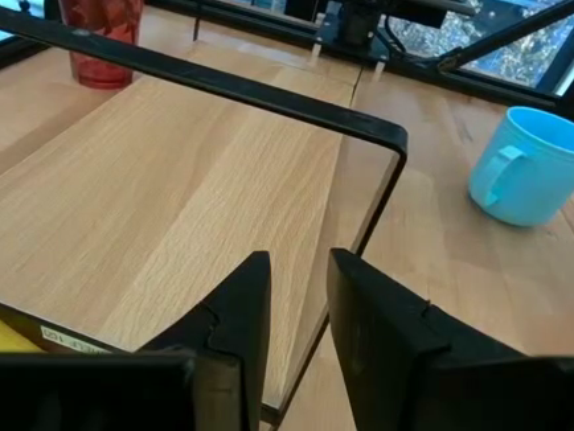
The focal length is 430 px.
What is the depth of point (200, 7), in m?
0.692
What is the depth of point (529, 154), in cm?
36.8
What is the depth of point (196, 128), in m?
0.356
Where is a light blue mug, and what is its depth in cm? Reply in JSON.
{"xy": [544, 152], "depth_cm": 36.2}
